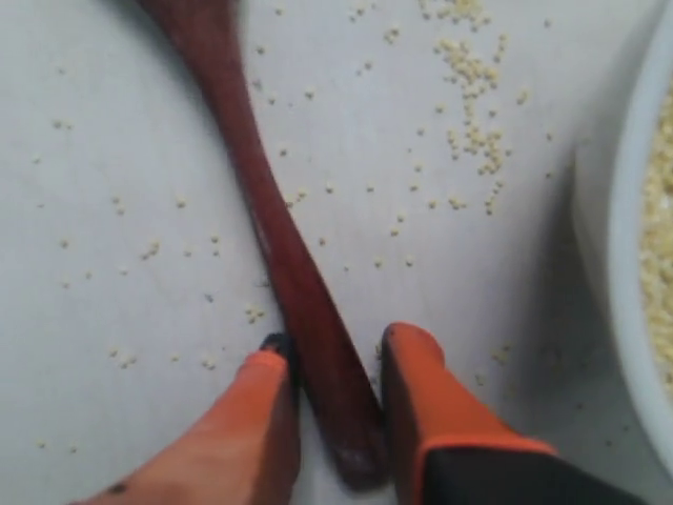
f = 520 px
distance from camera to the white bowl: 66 mm
